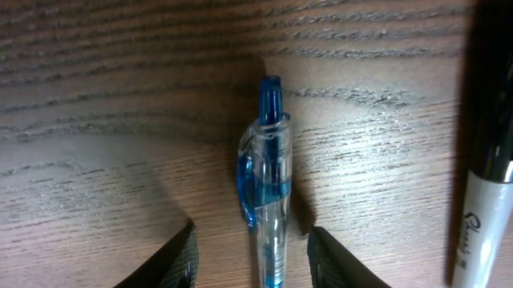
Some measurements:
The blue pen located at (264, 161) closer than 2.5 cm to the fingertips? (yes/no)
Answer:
no
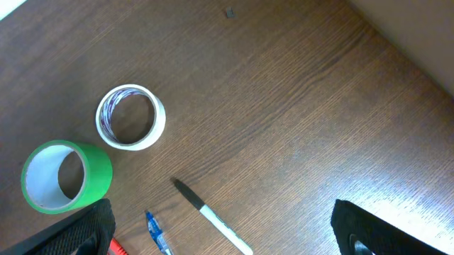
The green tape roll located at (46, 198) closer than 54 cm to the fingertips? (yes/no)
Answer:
yes
